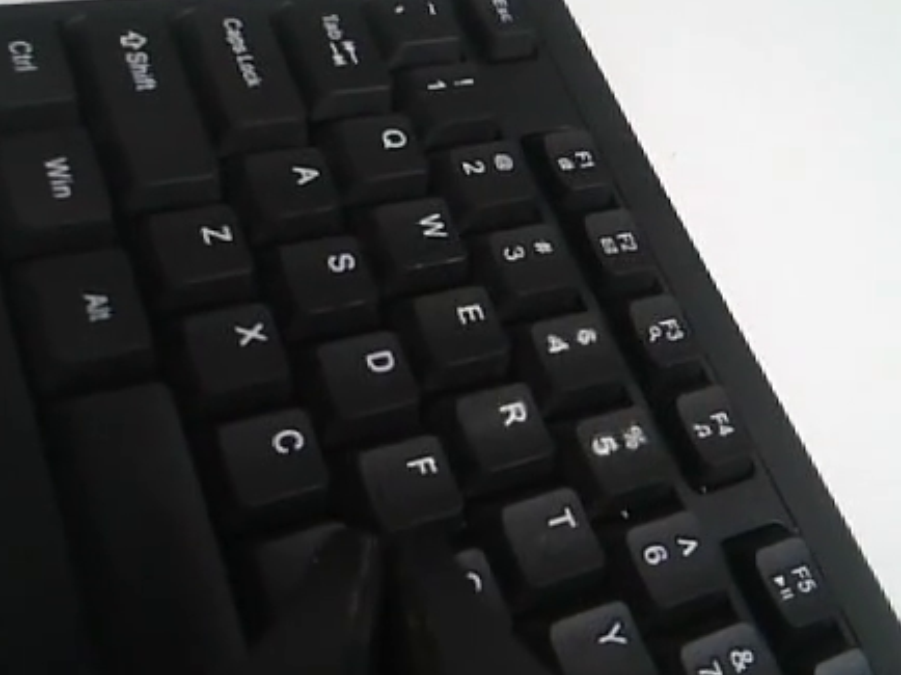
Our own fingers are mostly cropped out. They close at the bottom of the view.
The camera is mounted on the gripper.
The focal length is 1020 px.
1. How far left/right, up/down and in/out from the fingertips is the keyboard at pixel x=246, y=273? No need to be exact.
21 mm left, 31 mm up, 61 mm forward
